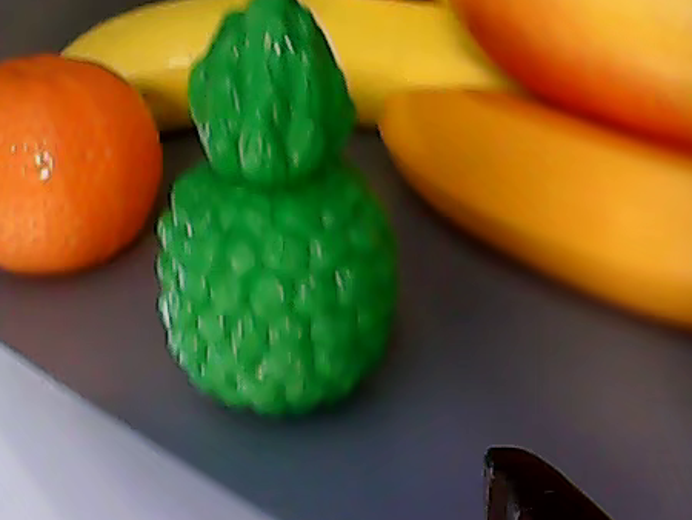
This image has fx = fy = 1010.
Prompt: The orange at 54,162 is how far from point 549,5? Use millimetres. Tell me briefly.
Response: Measured in 3D, the distance from point 549,5 to the orange at 54,162 is 108 millimeters.

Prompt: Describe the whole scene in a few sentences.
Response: A green toy pineapple stands on a dark grey surface, with an orange to its left. Two yellow banana-shaped fruits and a rounded yellow and red fruit are behind it and to the right. A pale area fills the bottom left corner, and a dark pointed tip pokes in at the bottom right.

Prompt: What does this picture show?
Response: It shows a green toy pineapple on a dark grey surface, surrounded by an orange, banana-shaped fruits and a yellow and red fruit.

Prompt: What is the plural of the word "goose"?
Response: Geese

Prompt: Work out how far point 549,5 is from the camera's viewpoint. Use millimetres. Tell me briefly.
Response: The z-distance from the camera to point 549,5 is 192 millimeters.

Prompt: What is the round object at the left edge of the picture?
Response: An orange, possibly a toy one

